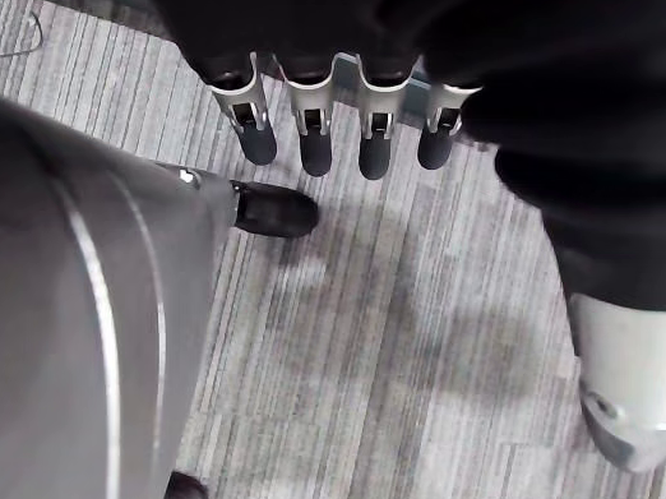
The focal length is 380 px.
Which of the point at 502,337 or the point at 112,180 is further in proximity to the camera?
the point at 502,337

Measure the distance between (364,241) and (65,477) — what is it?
1.573 feet

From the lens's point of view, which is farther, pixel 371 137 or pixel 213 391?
pixel 213 391

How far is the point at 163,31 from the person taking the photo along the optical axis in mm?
520

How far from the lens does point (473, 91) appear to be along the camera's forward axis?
8.0 centimetres

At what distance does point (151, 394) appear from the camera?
5.59 inches

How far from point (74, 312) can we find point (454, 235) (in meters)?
0.54

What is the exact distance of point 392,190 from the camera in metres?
0.57

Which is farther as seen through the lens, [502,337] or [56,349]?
[502,337]

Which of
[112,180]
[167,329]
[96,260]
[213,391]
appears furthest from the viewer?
[213,391]

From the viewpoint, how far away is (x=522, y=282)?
0.60 metres

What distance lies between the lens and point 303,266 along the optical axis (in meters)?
0.55

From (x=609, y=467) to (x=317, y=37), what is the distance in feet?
2.76

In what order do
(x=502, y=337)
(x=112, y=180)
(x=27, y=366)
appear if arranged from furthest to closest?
(x=502, y=337), (x=112, y=180), (x=27, y=366)

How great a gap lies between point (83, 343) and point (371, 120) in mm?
119

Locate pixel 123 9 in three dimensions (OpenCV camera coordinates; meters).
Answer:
(-0.259, -0.298, 0.514)

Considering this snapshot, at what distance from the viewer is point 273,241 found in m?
0.54

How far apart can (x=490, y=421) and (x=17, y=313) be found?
2.140ft

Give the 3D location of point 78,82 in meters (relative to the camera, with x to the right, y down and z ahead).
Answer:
(-0.310, -0.204, 0.508)

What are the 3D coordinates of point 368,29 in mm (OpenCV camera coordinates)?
(7, -42, 75)

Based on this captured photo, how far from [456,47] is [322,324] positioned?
50.9 centimetres

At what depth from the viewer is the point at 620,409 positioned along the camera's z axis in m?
0.10

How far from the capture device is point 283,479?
1.798 feet
